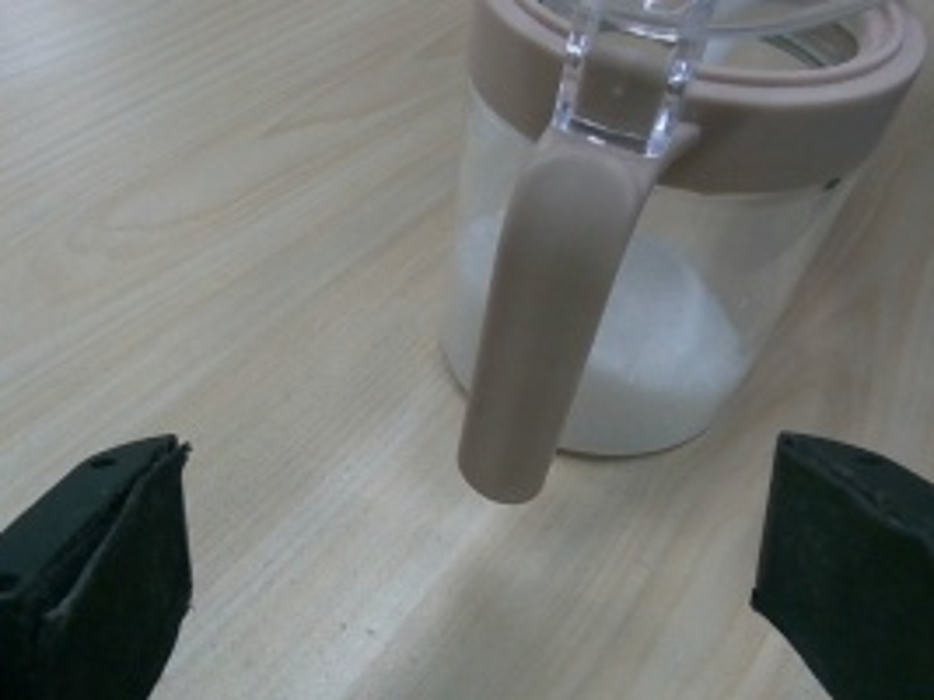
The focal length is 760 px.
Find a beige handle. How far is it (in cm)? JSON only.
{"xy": [578, 201], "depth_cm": 10.7}
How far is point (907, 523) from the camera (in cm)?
7.3
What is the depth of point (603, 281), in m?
0.111
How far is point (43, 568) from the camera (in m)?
0.067
